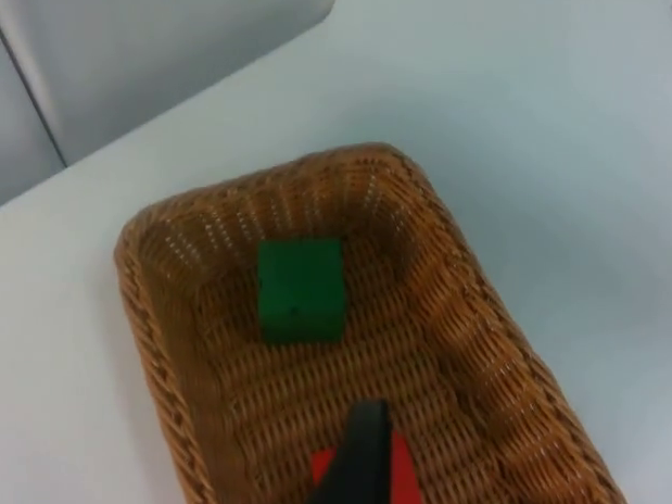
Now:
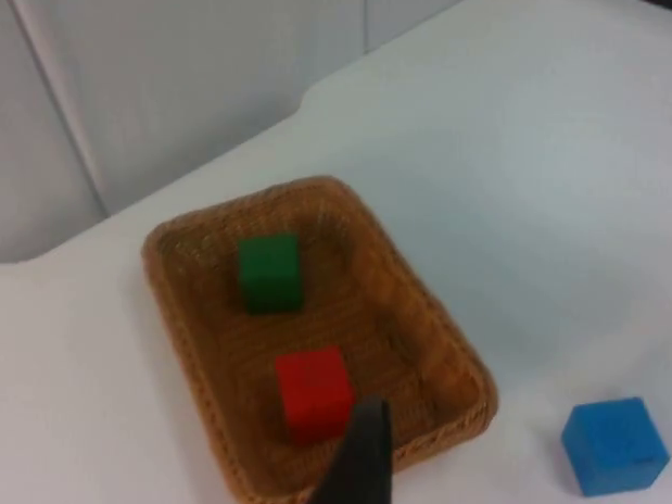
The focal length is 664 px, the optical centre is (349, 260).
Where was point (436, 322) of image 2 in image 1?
[544, 405]
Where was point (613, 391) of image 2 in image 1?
out of view
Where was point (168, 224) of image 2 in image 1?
[154, 210]
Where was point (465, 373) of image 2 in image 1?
[583, 490]
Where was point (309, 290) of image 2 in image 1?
[348, 308]
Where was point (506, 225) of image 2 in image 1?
[609, 219]
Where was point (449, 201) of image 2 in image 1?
[533, 176]
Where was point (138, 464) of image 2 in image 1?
out of view
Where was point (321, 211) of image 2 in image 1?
[369, 194]
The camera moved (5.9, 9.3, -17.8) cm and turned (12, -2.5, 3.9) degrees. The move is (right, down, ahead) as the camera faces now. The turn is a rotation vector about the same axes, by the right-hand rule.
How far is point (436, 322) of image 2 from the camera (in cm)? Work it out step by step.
Match in image 1: (544, 405)
Lens distortion: small
Without the rotation = (544, 405) rotated by (-12, 2.5, -3.9) degrees = (606, 547)
Parallax in y = 547 - 322 = 225 px
Pixels from centre = 547 - 260 = 287 px
Depth = (focal length · move down - pixels from centre · move ahead) / parallax = (664 · 9.3 - 287 · (-17.8)) / 225 = (6175.2 - (-5108.6)) / 225 = 11283.8 / 225 = 50.2 cm
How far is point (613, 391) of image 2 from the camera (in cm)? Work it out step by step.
Match in image 1: out of view, so can't triangulate
Depth ≈ 53.3 cm
